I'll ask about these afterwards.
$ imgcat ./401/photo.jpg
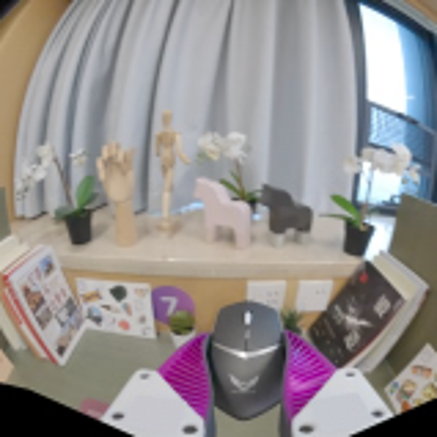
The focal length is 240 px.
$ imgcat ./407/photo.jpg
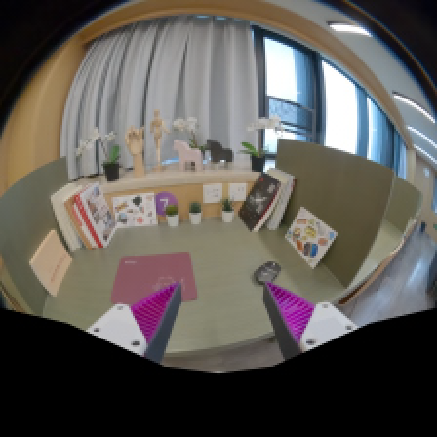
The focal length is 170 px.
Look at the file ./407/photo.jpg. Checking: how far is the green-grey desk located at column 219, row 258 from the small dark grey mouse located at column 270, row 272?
7.2 inches.
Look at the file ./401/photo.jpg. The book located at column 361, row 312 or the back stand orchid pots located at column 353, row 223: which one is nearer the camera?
The book.
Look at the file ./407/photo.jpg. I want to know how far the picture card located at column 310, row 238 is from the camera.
21.8 inches.
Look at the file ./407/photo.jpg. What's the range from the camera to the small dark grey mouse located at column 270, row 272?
18.7 inches.
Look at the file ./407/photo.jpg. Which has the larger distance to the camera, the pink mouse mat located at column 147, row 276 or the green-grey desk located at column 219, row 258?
The green-grey desk.
